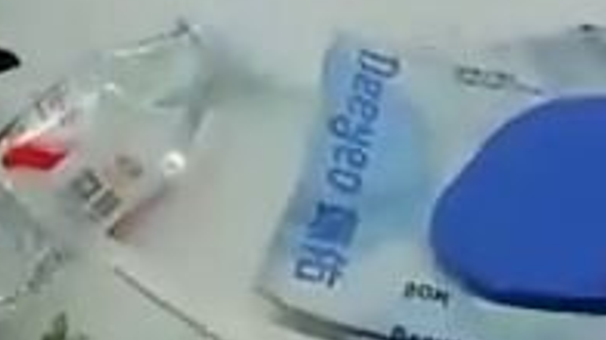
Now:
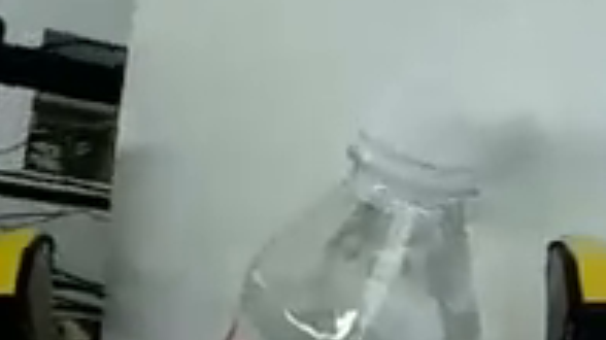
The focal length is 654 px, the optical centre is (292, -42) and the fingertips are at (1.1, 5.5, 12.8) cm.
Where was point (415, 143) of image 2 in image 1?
[219, 28]
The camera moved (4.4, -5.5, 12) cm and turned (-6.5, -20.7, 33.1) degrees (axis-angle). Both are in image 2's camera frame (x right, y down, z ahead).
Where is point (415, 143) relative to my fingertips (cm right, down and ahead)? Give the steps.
Match in image 1: (219, 28)
Lens distortion: small
Without the rotation = (219, 28) rotated by (6.5, 20.7, -33.1) degrees = (476, -81)
Shift in y = -81 − 143 = -224 px
Pixels from centre = -81 − (-42) = -39 px
Depth = (focal length × move down − pixels from centre × move ahead) ÷ shift = (654 × (-5.5) − (-39) × 12) ÷ (-224) = (-3597 − (-468)) ÷ (-224) = -3129 ÷ (-224) = 14.0 cm
Right of the camera ≈ 2.7 cm
Down from the camera ≈ 4.1 cm
Offset = (right, down, depth) − fingertips = (2.7, 4.1, 14.0) − (1.1, 5.5, 12.8) = (1.6, -1.4, 1.2) cm
Between the fingers? maybe
